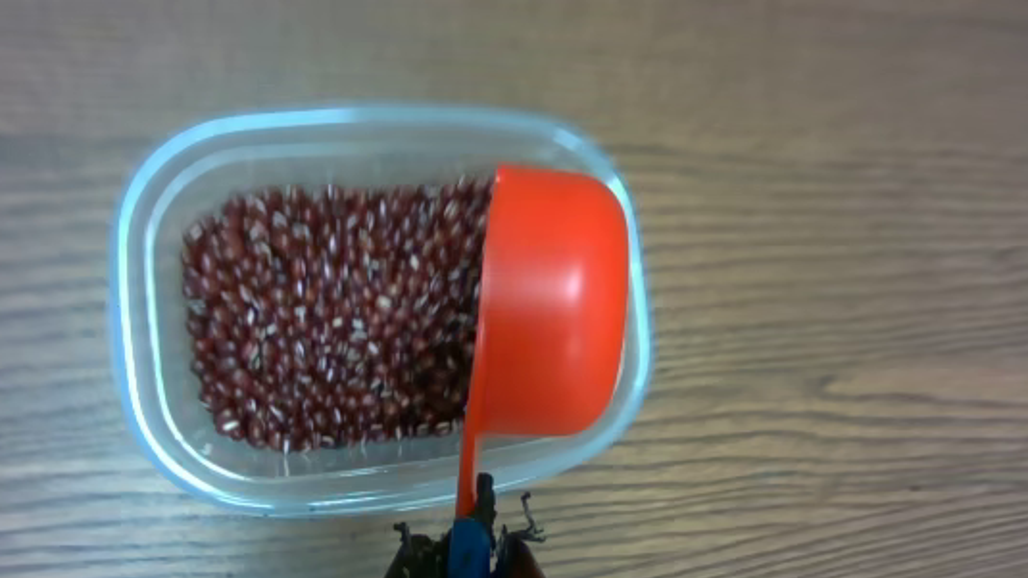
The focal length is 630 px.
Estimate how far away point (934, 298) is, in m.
0.34
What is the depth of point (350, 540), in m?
0.24
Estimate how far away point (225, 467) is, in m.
0.17
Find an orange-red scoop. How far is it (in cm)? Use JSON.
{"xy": [552, 306], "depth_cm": 11.7}
